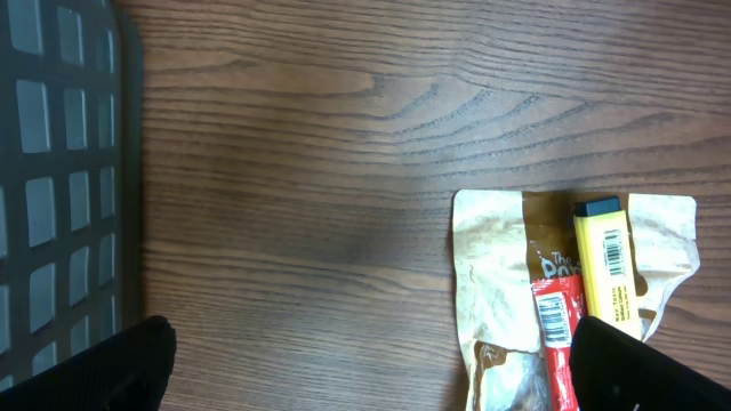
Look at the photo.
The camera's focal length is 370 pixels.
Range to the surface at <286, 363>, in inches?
Maybe 10.5 in.
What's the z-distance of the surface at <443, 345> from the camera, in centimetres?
The depth is 26.1 cm.
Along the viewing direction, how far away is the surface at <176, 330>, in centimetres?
Somewhere near 26.2 cm.
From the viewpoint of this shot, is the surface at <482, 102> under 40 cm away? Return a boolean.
true
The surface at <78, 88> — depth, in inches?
The surface at <78, 88> sits about 6.3 in away.
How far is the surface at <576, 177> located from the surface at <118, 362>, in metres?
Close to 0.253 m.
